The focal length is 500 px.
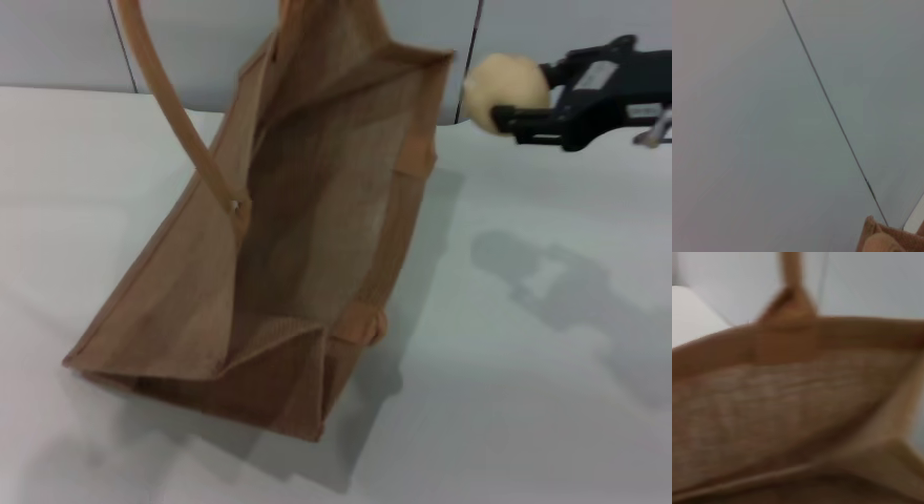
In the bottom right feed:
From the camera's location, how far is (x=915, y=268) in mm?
461

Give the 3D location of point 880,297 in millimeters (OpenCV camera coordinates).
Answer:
(83, -81, 509)

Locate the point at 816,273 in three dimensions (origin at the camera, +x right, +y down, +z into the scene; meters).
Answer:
(0.021, -0.121, 0.591)

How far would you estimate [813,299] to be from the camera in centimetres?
60.4

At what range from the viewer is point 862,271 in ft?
1.717

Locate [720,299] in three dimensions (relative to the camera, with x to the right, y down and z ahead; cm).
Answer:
(-11.9, -12.1, 79.5)

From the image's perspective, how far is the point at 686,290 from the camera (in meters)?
0.884

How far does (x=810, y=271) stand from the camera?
1.968ft

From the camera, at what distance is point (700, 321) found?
80.1 centimetres

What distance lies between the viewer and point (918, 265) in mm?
458

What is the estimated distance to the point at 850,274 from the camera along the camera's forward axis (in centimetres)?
54.1

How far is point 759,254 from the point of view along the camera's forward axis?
2.203 ft
